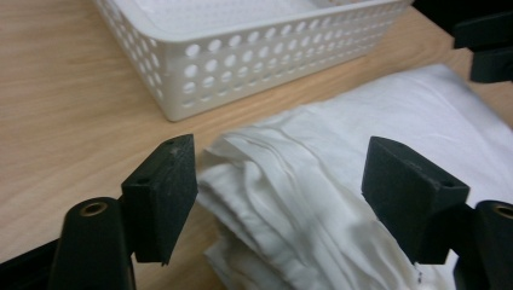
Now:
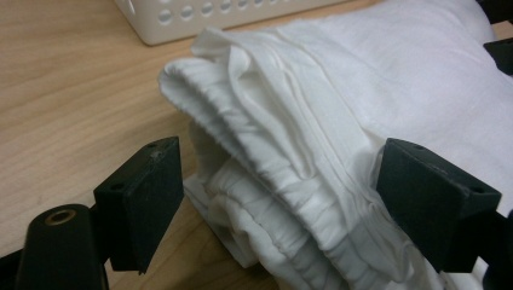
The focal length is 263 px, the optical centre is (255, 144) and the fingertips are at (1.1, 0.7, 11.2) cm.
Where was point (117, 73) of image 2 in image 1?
[147, 149]
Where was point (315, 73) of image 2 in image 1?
[312, 167]
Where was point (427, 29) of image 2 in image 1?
[408, 116]
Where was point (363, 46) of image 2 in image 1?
[355, 133]
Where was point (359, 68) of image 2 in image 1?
[352, 155]
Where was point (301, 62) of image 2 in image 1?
[301, 158]
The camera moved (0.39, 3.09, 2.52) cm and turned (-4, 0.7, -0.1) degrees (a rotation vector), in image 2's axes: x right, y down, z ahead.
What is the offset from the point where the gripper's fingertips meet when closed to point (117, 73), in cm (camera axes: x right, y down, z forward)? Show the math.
Same point in image 1: (147, 149)
Lens distortion: small
Without the rotation = (147, 149) rotated by (4, -0.7, 0.1) degrees = (143, 130)
Disparity in y = 130 - 73 = 57 px
Pixels from centre = 130 - 144 = -14 px
Depth = (focal length · move down - pixels from centre · move ahead) / disparity = (263 · 3.09 - (-14) · 2.52) / 57 = (812.67 - (-35.28)) / 57 = 847.95 / 57 = 14.9 cm
Right of the camera = (x - centre x) · depth / focal length = (117 - 255) · 14.9 / 263 = -7.8 cm
Down from the camera = (y - centre y) · depth / focal length = (73 - 144) · 14.9 / 263 = -4.0 cm
From the fingertips = (right, down, depth) - fingertips = (-7.8, -4.0, 14.9) - (1.1, 0.7, 11.2) = (-8.9, -4.7, 3.7) cm
Between the fingers? no
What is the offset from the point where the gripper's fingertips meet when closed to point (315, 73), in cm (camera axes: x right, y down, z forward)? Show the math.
Same point in image 1: (312, 167)
Lens distortion: small
Without the rotation = (312, 167) rotated by (4, -0.7, 0.1) degrees = (308, 149)
Disparity in y = 149 - 73 = 76 px
Pixels from centre = 149 - 144 = 5 px
Depth = (focal length · move down - pixels from centre · move ahead) / disparity = (263 · 3.09 - 5 · 2.52) / 76 = (812.67 - 12.6) / 76 = 800.07 / 76 = 10.5 cm
Right of the camera = (x - centre x) · depth / focal length = (315 - 255) · 10.5 / 263 = 2.4 cm
Down from the camera = (y - centre y) · depth / focal length = (73 - 144) · 10.5 / 263 = -2.8 cm
From the fingertips = (right, down, depth) - fingertips = (2.4, -2.8, 10.5) - (1.1, 0.7, 11.2) = (1.3, -3.5, -0.7) cm
Between the fingers? no
